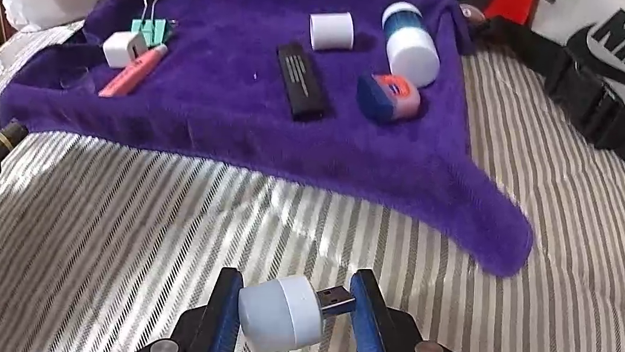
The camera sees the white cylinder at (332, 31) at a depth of 269 millimetres.
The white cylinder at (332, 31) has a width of 34 millimetres.
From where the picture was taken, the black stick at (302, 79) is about 242 millimetres away.
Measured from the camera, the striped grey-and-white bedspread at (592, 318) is 141 millimetres away.
